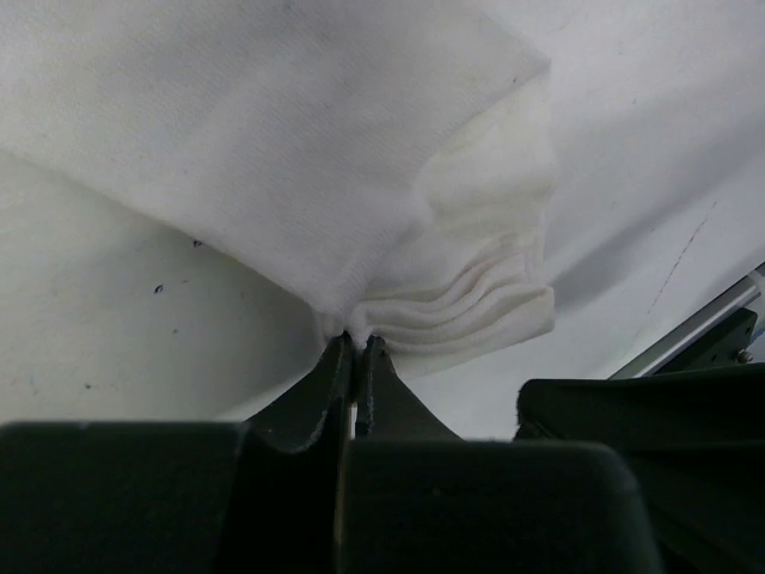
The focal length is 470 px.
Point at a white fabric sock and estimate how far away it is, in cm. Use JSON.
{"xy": [275, 128], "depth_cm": 11.1}
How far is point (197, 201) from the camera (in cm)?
10.8
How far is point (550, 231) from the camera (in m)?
0.184
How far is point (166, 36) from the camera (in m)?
0.092
